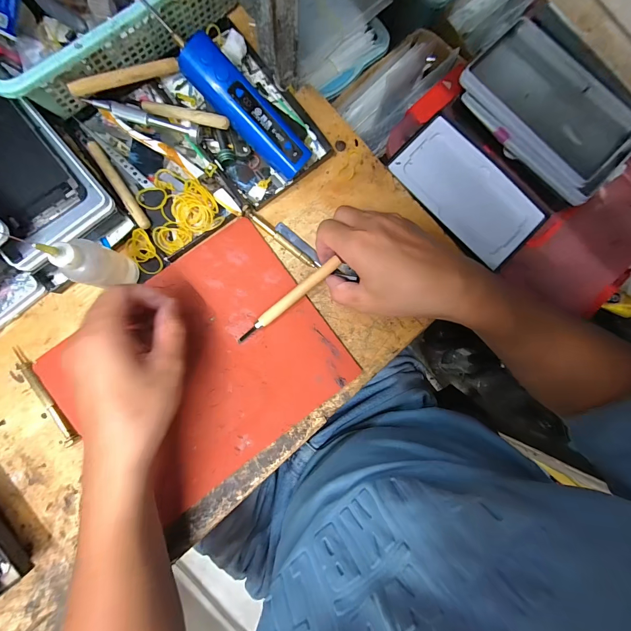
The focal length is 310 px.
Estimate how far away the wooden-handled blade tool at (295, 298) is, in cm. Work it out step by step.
Opposite edges: (238, 342), (340, 259)
Actual size across the line of sight ≈ 13.1 cm
Size in pixels = √((340 - 238)² + (342 - 259)²) = 132 px
Distance = focal length × actual size / size in pixels = 310 × 13.1 / 132 = 30.8 cm
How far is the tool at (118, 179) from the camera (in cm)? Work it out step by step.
Opposite edges: (89, 140), (147, 228)
Actual size across the line of sight ≈ 10.4 cm
Size in pixels = √((147 - 89)² + (228 - 140)²) = 105 px
Distance = focal length × actual size / size in pixels = 310 × 10.4 / 105 = 30.7 cm
